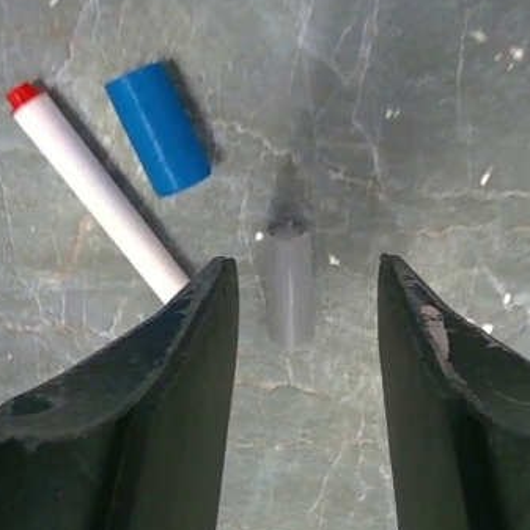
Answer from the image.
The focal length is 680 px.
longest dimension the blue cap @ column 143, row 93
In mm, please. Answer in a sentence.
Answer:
The overall length of the blue cap @ column 143, row 93 works out to 30mm.
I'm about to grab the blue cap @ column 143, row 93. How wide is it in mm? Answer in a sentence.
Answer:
Measured across, the blue cap @ column 143, row 93 comes to 15mm.
